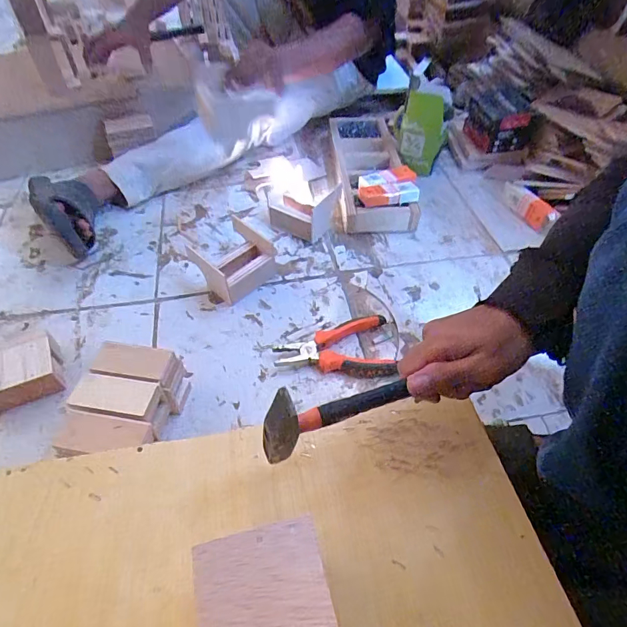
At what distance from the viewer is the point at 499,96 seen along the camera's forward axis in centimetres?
90.1

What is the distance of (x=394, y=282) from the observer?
69.3cm

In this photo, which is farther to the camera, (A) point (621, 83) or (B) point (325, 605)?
(A) point (621, 83)

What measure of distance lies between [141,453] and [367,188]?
555 mm

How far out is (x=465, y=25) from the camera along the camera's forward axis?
111.9cm

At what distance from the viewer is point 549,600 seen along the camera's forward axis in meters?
0.304

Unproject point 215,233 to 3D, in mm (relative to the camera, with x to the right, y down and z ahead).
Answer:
(-179, -146, 763)

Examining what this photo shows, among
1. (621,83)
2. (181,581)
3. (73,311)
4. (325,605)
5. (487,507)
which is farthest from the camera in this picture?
(621,83)

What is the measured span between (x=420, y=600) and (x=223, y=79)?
72.3 centimetres

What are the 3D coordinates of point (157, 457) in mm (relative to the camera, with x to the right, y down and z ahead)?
(-138, 127, 368)

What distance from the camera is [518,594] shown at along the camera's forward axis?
1.009 ft

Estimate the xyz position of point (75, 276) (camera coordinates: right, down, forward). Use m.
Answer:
(-0.397, -0.062, 0.694)

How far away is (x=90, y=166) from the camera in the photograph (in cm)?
89.9

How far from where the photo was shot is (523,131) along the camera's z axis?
2.894 feet

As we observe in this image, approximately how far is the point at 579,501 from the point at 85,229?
0.756m

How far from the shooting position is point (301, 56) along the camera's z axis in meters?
0.745

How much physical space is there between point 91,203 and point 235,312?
0.356m

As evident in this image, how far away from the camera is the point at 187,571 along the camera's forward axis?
31.1 centimetres

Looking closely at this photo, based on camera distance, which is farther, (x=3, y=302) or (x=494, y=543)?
(x=3, y=302)

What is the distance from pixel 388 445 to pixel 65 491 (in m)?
0.280

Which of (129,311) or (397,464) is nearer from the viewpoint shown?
(397,464)

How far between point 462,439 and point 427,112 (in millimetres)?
694

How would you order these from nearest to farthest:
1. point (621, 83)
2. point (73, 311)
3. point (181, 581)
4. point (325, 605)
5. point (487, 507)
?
point (325, 605) → point (181, 581) → point (487, 507) → point (73, 311) → point (621, 83)
